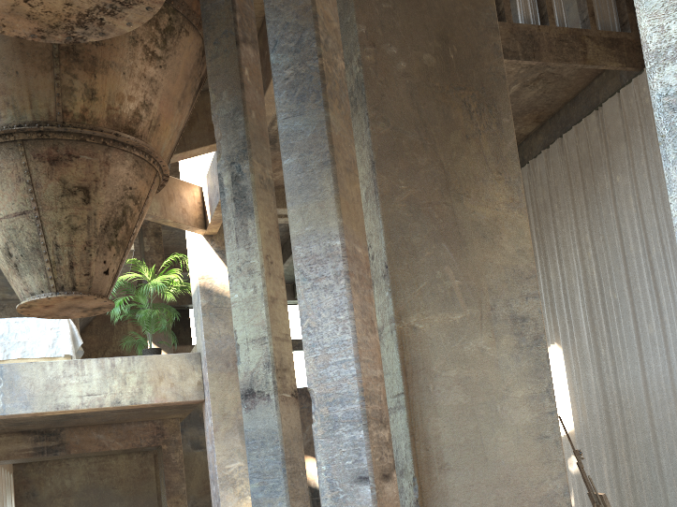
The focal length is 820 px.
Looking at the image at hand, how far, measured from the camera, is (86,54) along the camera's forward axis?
6908mm

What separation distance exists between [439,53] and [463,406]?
2.45 m

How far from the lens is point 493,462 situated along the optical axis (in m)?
5.12

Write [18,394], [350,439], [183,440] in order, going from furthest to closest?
[183,440], [18,394], [350,439]

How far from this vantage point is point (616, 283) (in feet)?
52.9

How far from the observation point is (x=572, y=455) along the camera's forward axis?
17.4m

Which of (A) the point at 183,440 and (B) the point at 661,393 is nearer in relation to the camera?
(B) the point at 661,393

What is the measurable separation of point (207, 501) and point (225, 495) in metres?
16.9

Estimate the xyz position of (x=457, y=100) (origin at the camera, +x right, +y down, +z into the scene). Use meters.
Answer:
(0.82, -1.03, 5.85)

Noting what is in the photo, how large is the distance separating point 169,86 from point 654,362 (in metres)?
11.0

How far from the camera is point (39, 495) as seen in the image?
25.4 metres

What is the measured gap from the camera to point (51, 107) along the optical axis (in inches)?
270

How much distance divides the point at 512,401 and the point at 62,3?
138 inches

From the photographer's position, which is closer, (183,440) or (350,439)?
(350,439)

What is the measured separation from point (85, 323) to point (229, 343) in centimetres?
1641

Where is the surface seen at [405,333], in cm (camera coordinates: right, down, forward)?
(43, 51, 521)

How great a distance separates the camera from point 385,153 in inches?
219

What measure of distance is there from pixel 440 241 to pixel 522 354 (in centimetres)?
93

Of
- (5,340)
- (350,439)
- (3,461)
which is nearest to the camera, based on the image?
(350,439)

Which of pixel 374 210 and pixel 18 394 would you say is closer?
pixel 374 210

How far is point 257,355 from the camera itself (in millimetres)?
6080

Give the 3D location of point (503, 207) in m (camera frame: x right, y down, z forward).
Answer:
(1.13, -0.31, 5.71)

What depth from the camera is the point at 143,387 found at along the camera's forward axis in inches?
460
